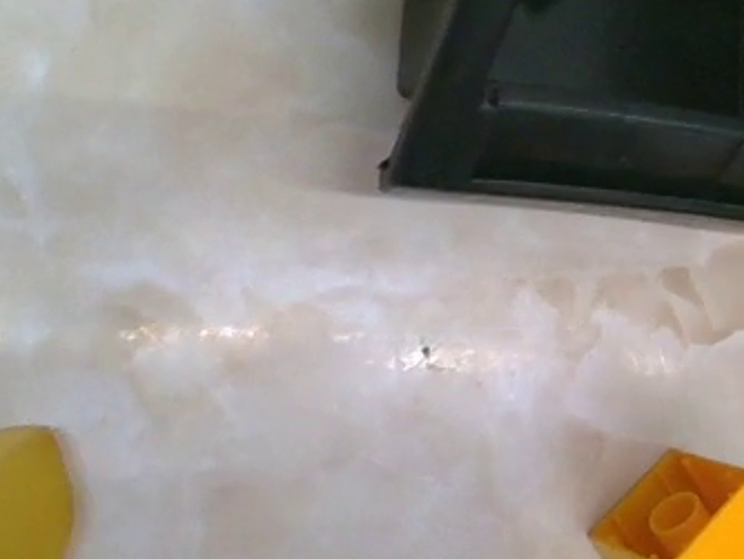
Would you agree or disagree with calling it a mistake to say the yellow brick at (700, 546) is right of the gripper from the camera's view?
Disagree
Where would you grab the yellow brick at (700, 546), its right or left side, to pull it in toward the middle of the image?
Left
